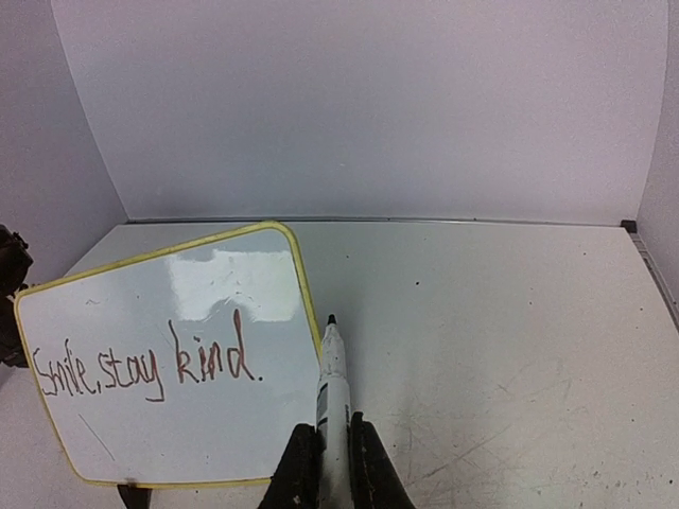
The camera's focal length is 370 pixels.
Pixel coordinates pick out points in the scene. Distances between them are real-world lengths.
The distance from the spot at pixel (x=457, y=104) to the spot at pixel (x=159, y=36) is 21.5 inches.
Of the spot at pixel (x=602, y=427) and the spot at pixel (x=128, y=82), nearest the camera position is the spot at pixel (x=602, y=427).
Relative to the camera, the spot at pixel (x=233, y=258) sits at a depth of 10.0 inches.
